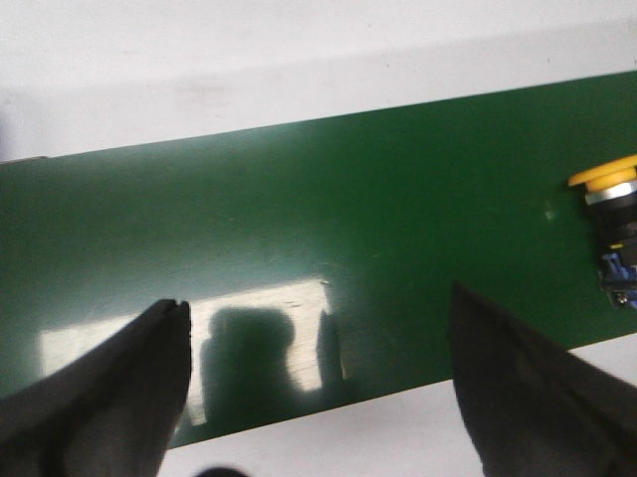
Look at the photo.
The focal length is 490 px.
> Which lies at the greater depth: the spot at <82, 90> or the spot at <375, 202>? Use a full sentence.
For the spot at <82, 90> versus the spot at <375, 202>, the deeper object is the spot at <82, 90>.
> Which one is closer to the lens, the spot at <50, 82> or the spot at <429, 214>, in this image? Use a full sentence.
Between the spot at <429, 214> and the spot at <50, 82>, the nearer to the camera turns out to be the spot at <429, 214>.
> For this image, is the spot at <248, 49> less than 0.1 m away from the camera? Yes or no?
no
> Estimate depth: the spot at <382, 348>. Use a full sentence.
The distance from the camera to the spot at <382, 348> is 0.249 m.
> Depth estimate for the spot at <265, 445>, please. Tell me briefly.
The spot at <265, 445> is at a depth of 0.282 m.
